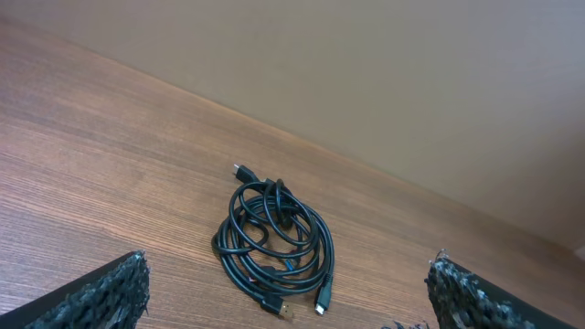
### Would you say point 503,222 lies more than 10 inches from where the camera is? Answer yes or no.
yes

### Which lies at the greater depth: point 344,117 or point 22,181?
point 344,117

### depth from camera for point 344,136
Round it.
~26 inches

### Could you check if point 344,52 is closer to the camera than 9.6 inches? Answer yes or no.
no

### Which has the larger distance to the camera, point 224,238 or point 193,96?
point 193,96

